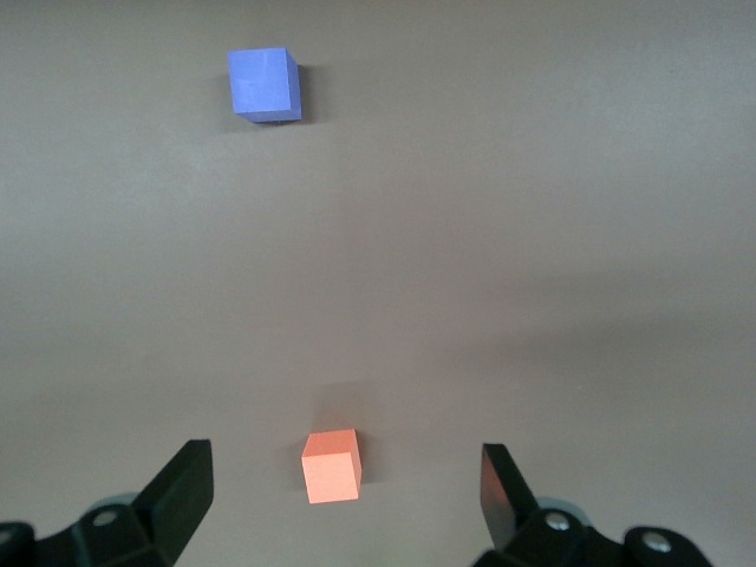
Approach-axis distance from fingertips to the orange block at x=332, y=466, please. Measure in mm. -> 360 millimetres
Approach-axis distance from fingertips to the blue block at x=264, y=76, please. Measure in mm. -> 322 millimetres
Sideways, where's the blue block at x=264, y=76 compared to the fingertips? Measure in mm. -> left: 103 millimetres
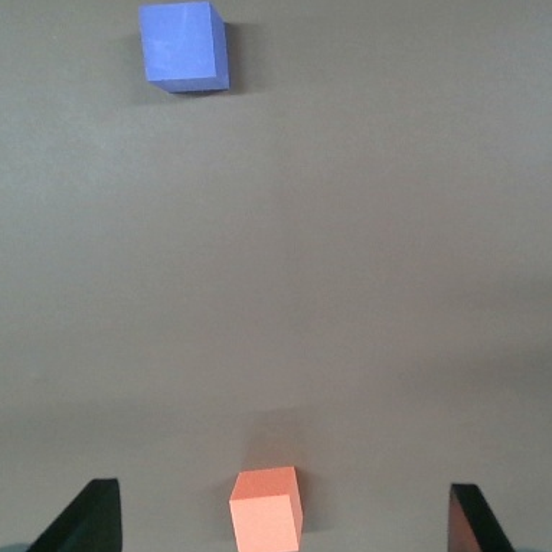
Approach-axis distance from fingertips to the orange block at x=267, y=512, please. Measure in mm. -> 361 millimetres
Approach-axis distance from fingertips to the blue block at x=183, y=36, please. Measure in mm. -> 323 millimetres
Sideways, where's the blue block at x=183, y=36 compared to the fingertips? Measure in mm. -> left: 104 millimetres
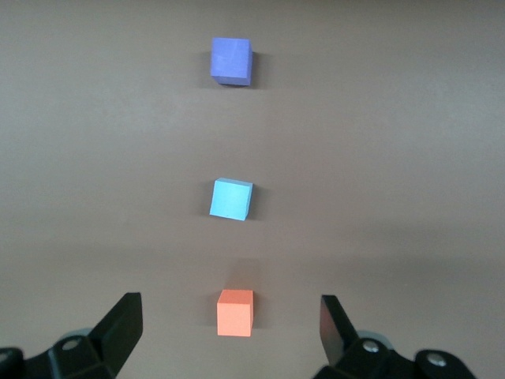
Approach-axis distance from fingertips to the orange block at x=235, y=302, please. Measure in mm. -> 375 millimetres
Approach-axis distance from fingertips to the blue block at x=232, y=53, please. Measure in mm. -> 350 millimetres
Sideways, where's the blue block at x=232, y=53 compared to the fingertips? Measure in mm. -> left: 21 millimetres
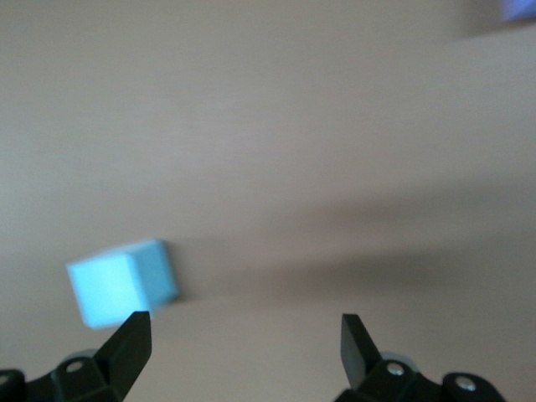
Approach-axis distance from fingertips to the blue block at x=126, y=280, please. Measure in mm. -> 118 millimetres
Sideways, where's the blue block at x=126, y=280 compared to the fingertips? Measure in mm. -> left: 114 millimetres
